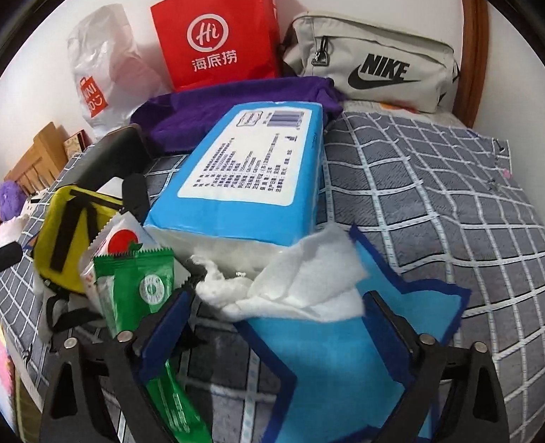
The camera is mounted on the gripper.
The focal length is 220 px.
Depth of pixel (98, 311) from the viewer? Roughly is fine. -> 10 cm
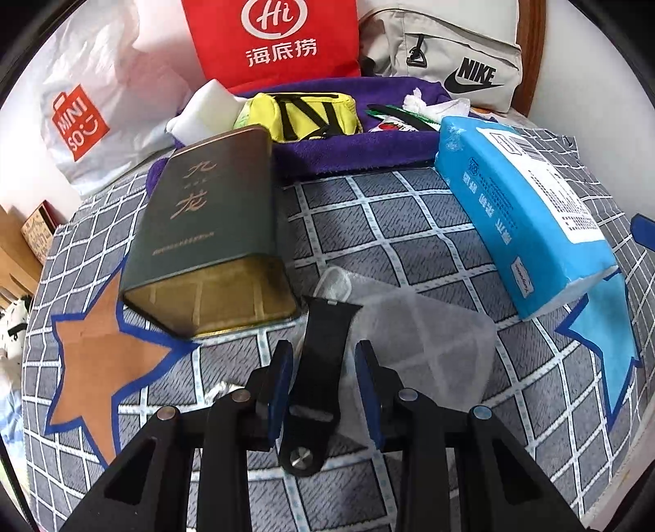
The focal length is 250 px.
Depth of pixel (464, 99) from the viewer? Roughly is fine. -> 20 cm
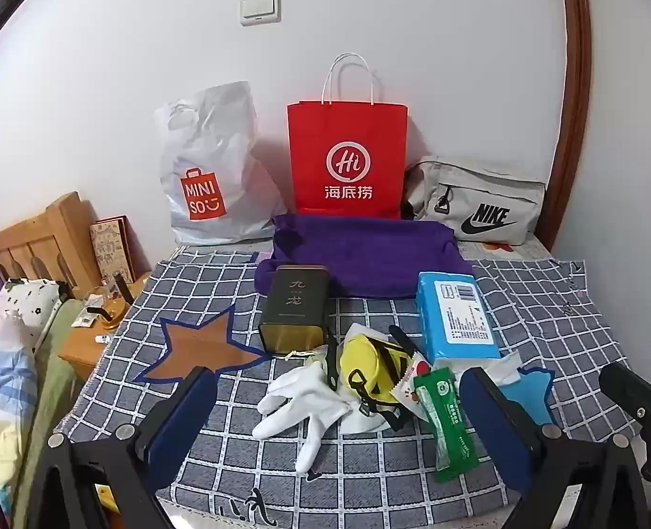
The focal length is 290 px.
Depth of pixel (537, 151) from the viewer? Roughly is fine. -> 60 cm
